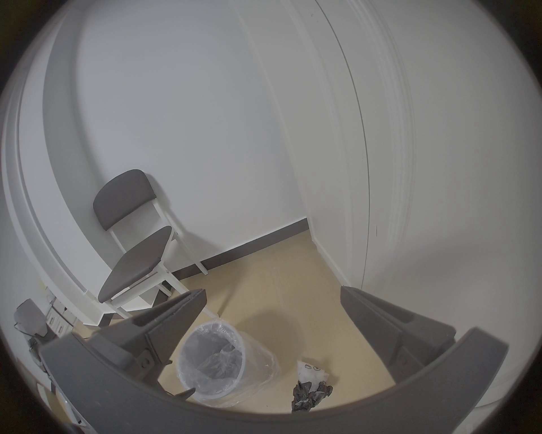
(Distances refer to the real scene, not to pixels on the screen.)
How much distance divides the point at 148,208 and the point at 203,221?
0.34 metres

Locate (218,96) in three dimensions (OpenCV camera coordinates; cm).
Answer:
(-24.9, -57.5, 54.4)

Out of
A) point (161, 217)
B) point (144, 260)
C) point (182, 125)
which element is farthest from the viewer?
point (161, 217)

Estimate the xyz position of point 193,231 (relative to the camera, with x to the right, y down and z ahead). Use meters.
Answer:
(-0.471, 0.083, 0.824)

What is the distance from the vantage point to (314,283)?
2.106ft

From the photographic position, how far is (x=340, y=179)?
0.905 feet

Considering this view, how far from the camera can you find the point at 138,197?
1.919 ft

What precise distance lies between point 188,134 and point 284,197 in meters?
0.62

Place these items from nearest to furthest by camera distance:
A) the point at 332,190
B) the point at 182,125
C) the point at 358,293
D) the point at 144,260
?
the point at 358,293 → the point at 332,190 → the point at 144,260 → the point at 182,125

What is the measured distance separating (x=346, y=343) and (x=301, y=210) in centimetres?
72.9

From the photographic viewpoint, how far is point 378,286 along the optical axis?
0.848 ft

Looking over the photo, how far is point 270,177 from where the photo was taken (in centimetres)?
77.9

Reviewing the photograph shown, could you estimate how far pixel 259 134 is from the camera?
2.189ft

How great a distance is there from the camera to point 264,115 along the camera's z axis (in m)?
0.63

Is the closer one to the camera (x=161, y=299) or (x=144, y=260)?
(x=144, y=260)

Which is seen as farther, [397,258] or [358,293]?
[397,258]

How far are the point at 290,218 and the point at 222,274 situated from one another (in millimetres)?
575

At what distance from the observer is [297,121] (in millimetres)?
336

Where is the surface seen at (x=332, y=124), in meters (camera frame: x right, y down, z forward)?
(0.108, -0.162, 0.213)

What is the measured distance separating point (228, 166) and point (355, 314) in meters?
0.76

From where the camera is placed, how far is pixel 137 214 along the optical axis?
2.235 feet

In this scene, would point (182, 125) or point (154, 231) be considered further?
point (154, 231)

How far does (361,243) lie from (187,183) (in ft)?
2.61
